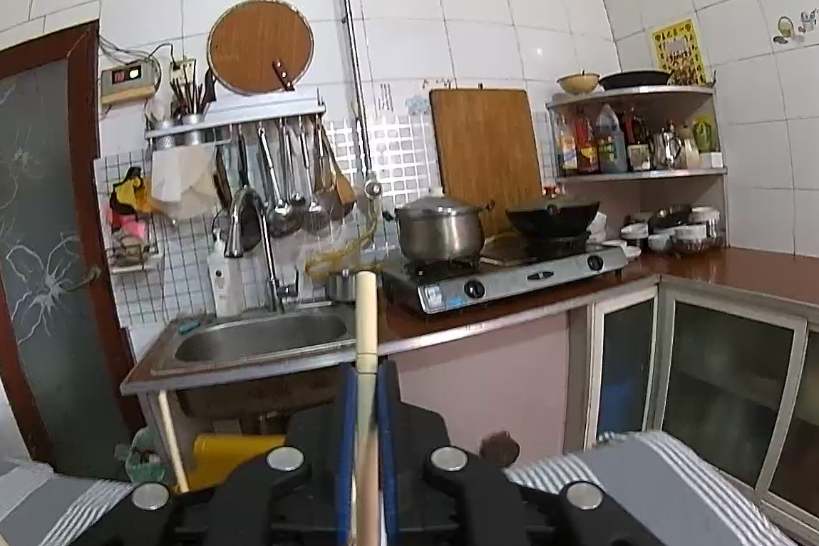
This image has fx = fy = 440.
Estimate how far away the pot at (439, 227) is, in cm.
123.5
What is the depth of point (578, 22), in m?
1.671
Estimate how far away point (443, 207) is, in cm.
117.3
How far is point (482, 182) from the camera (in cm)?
158.6
